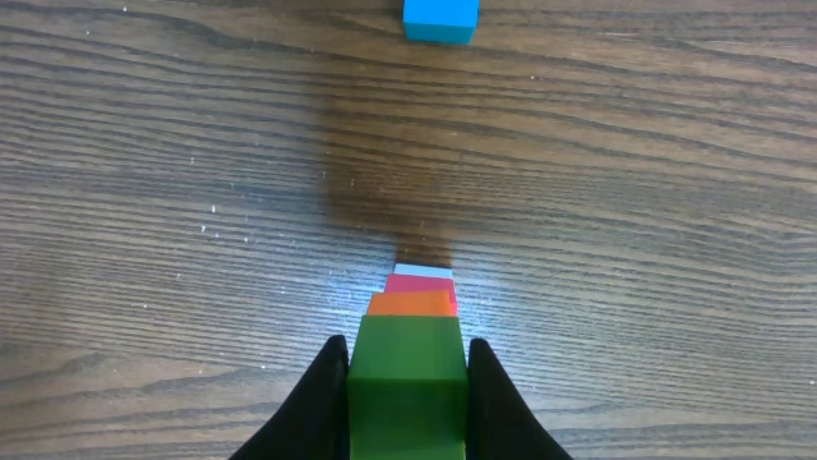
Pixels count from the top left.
Question: Moving straight at a fixed speed, which of the green cube at (x=406, y=385) or the orange cube at (x=411, y=303) would take the camera more seconds to touch?
Answer: The orange cube.

Question: If you crop this photo from the top edge downward, is the blue cube at (x=441, y=19) the last of the two to be cut away, compared with the orange cube at (x=411, y=303)?
Answer: No.

Question: Compared with the green cube at (x=406, y=385), does the orange cube at (x=411, y=303) need the focus ring turned more toward infinity?
Answer: Yes.

